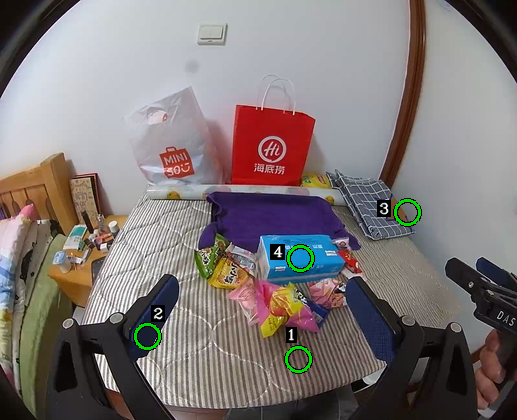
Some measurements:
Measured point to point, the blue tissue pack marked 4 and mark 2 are 31 centimetres apart.
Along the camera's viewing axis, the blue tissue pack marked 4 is 35 centimetres out.
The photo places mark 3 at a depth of 69 centimetres.
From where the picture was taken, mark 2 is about 7 centimetres away.
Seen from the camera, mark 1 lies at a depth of 25 centimetres.
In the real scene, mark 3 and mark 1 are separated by 76 centimetres, point to point.
